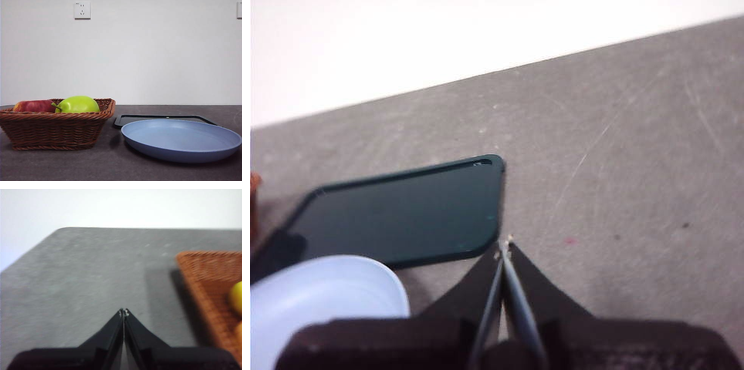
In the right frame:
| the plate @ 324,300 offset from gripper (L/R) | 6.0 inches left |
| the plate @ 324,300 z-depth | 11.7 inches |
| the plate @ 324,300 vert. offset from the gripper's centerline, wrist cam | 5.0 inches down |
